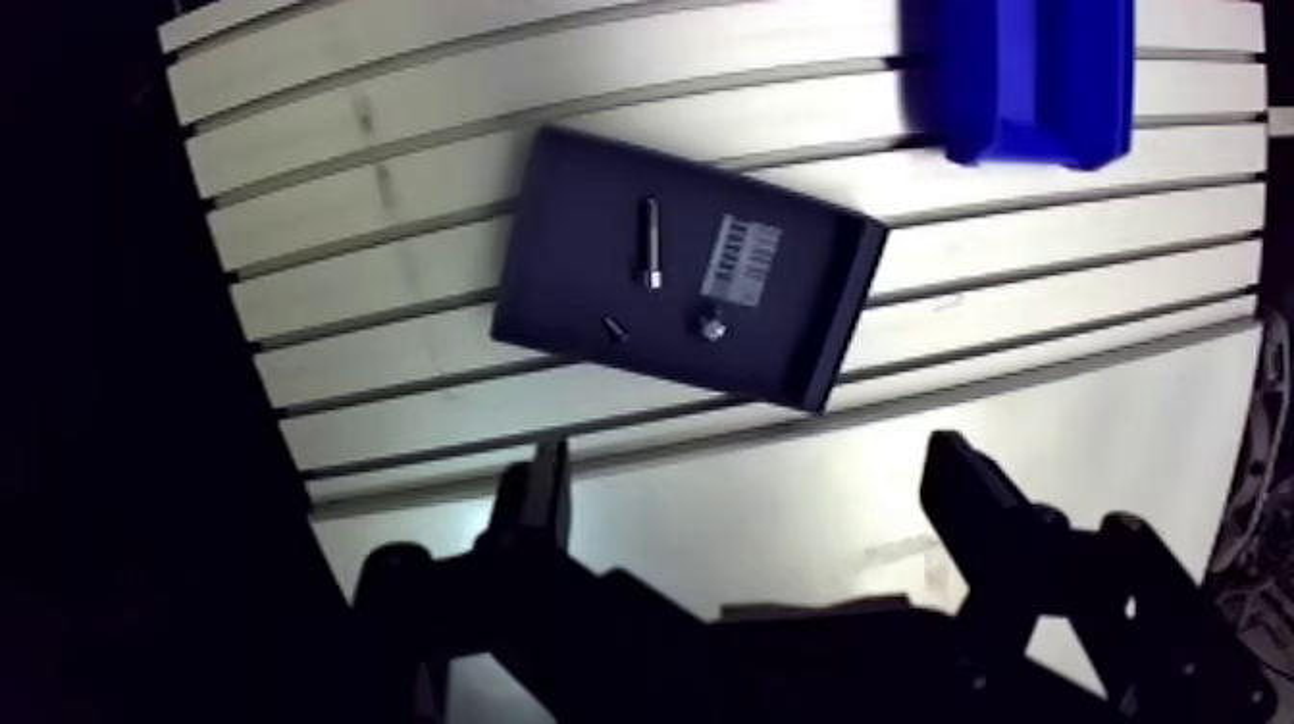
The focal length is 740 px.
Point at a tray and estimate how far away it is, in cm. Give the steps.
Position in the image: (559, 233)
Endpoints: (511, 230), (859, 314)
Apparent size = sqrt((859 - 511)**2 + (314 - 230)**2) = 358 px
Real size ~ 20.9 cm
Distance = focal length * real size / apparent size = 740 * 20.9 / 358 = 43.2 cm
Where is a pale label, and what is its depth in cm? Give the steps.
Position in the image: (746, 257)
Endpoints: (728, 302), (754, 222)
Apparent size = sqrt((754 - 728)**2 + (302 - 222)**2) = 84 px
Real size ~ 5.1 cm
Distance = focal length * real size / apparent size = 740 * 5.1 / 84 = 44.9 cm
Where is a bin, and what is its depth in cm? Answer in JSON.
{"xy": [1023, 145], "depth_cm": 38.7}
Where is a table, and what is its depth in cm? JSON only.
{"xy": [1079, 386], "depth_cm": 47.5}
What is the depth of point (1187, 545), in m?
0.553
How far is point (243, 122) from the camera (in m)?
0.391
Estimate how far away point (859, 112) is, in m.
0.408
